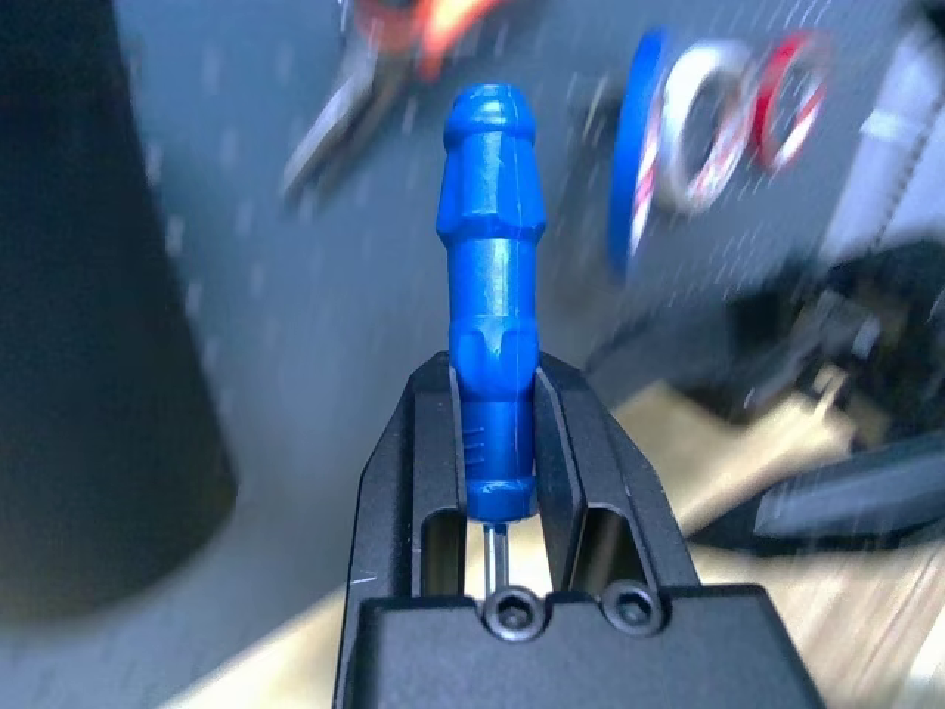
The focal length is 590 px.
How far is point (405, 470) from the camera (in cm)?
9.2
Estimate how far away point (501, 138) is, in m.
0.12
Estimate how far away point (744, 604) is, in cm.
6.3
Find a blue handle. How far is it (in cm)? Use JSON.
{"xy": [490, 282], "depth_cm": 11.5}
